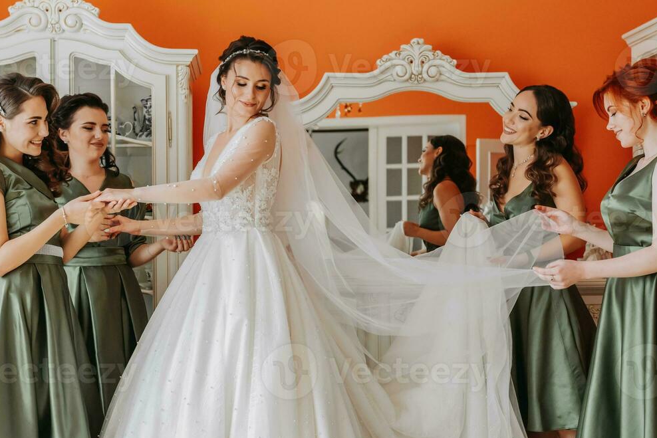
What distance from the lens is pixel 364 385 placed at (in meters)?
2.55

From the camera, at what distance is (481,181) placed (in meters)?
3.49

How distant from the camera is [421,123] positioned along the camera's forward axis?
140 inches

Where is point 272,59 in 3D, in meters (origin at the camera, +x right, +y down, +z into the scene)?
(-0.20, -0.57, 2.70)

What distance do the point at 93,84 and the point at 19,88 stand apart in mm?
791

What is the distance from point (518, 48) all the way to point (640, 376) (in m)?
2.11

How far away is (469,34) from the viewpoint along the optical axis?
382cm

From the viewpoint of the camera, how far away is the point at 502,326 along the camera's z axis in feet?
8.36

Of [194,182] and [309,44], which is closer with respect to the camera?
[194,182]

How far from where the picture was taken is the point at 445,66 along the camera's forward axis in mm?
3572

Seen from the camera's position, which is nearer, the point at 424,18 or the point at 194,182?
the point at 194,182

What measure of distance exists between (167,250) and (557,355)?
159 cm

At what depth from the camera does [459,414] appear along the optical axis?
8.25ft

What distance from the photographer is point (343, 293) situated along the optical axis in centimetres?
266

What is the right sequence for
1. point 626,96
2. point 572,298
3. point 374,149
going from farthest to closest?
point 374,149, point 572,298, point 626,96

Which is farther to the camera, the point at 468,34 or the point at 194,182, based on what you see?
the point at 468,34

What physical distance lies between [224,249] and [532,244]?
3.53ft

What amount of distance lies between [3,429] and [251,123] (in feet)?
4.09

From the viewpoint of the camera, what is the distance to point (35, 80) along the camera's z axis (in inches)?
102

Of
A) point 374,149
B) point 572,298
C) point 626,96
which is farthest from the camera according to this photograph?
point 374,149

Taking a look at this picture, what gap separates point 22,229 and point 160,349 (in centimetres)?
60

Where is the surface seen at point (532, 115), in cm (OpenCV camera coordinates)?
(81, -41, 299)

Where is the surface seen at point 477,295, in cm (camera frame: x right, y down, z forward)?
(51, 26, 258)
